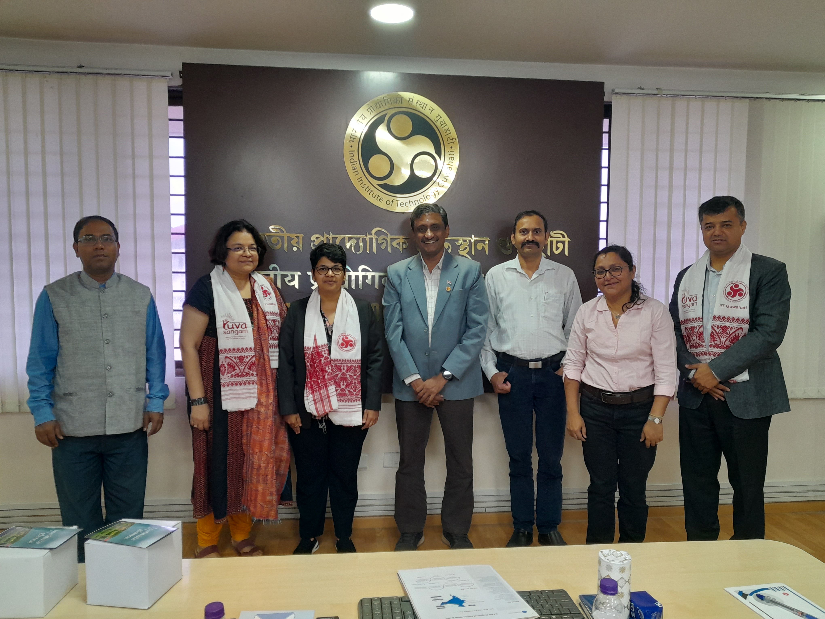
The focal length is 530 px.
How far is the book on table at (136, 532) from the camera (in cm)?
127.6
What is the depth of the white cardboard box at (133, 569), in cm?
120.2
